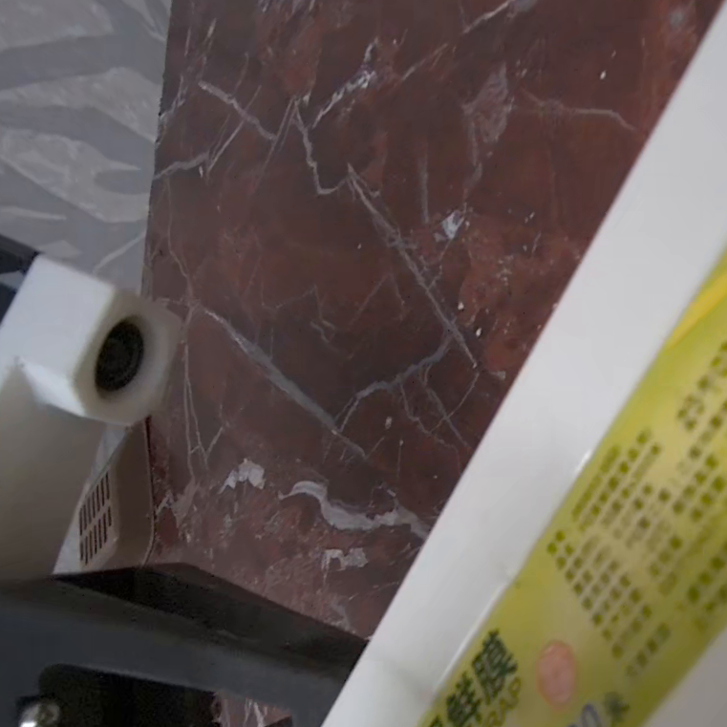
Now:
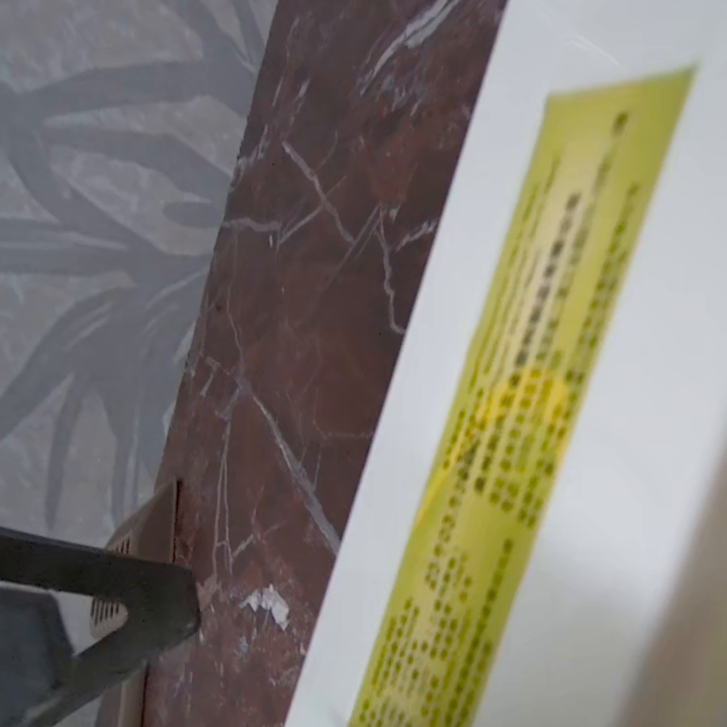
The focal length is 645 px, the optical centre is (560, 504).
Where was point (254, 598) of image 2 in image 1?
[231, 478]
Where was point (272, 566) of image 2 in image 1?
[243, 441]
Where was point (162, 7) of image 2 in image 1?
out of view
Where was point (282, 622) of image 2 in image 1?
[259, 483]
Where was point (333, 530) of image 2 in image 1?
[293, 383]
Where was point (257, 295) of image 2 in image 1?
[195, 223]
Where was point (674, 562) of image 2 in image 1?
moved
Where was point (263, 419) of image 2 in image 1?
[216, 325]
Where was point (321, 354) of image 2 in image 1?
[260, 244]
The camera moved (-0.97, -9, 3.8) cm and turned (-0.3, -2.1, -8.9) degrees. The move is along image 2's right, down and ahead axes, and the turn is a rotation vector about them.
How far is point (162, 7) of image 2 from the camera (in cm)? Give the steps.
In image 1: out of view, so can't triangulate
Estimated depth ≈ 46.0 cm
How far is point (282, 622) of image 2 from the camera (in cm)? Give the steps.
In image 1: (259, 483)
Lens distortion: small, but non-square pixels can throw off triangulation
Estimated depth ≈ 31.5 cm
